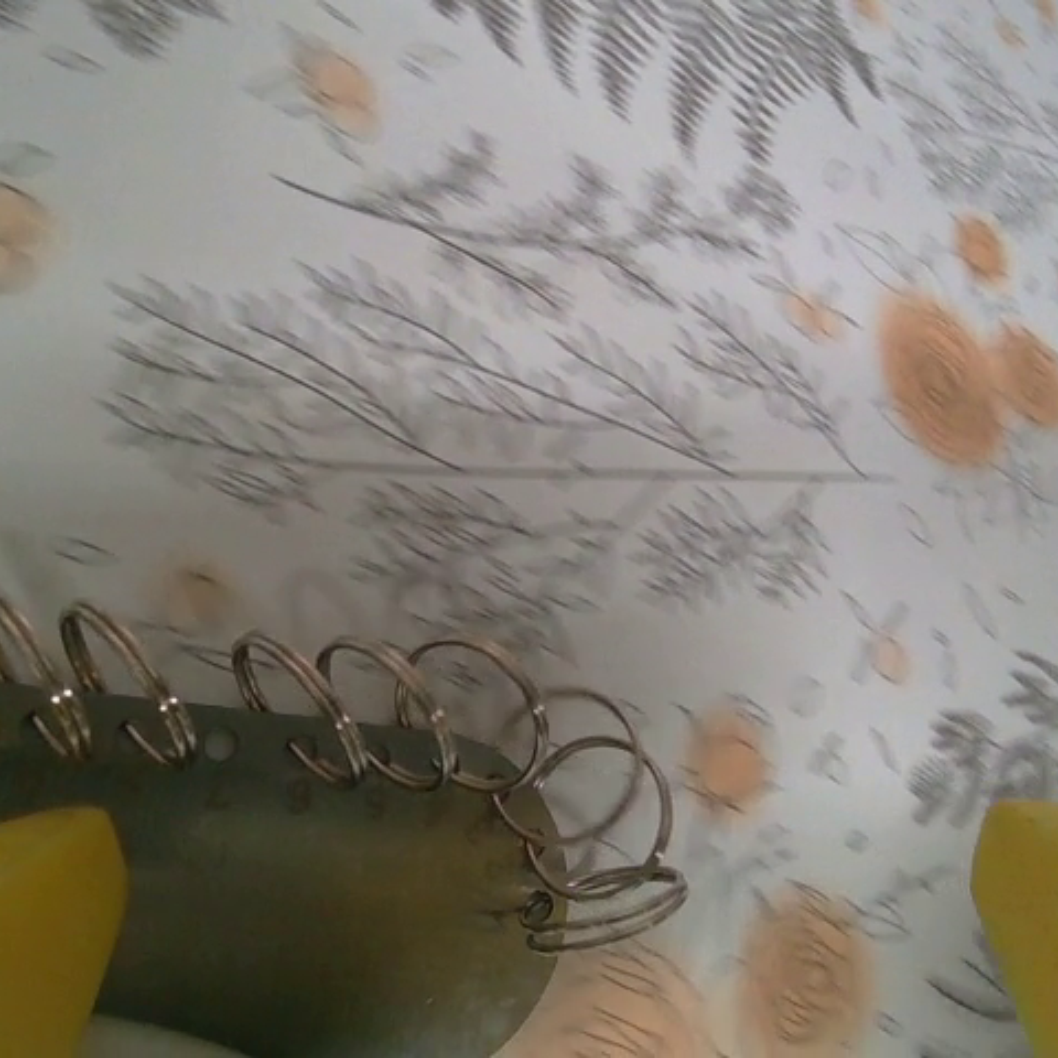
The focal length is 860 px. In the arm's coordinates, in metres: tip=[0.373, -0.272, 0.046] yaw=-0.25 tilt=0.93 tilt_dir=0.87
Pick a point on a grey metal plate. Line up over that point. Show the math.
Grey metal plate: at (309, 915)
Going straight down, the gripper lands at: (448, 845)
Gap right in the picture ≈ -0.017 m
Gap up in the picture ≈ -0.009 m
Picture right, in the arm's axes = (cos(yaw), sin(yaw)) = (cos(-0.25), sin(-0.25)) = (0.969, -0.247)
Picture up, in the arm's axes = (-sin(yaw), cos(yaw)) = (0.247, 0.969)
Move = gap right * picture right + gap up * picture up = -0.017 * (0.969, -0.247) + (-0.009) * (0.247, 0.969) = (-0.019, -0.005) m
Target = tip + move = (0.373, -0.272) + (-0.019, -0.005) = (0.354, -0.277) m
Length of the move = sqrt((-0.019)^2 + (-0.005)^2) = 0.01965 m
Already lined up (within 0.02 m)? 0.01965 < 0.02, so yes
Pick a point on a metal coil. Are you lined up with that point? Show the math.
Metal coil: at (646, 891)
Going straight down, the gripper lands at: (448, 845)
Gap right in the picture ≈ 0.035 m
Gap up in the picture ≈ -0.008 m
Picture right, in the arm's axes = (cos(yaw), sin(yaw)) = (cos(-0.25), sin(-0.25)) = (0.969, -0.247)
Picture up, in the arm's axes = (-sin(yaw), cos(yaw)) = (0.247, 0.969)
Move = gap right * picture right + gap up * picture up = 0.035 * (0.969, -0.247) + (-0.008) * (0.247, 0.969) = (0.032, -0.016) m
Target = tip + move = (0.373, -0.272) + (0.032, -0.016) = (0.405, -0.288) m
Length of the move = sqrt(0.032^2 + (-0.016)^2) = 0.036 m
Lined up (within 0.02 m)? 0.036 >= 0.02, so no
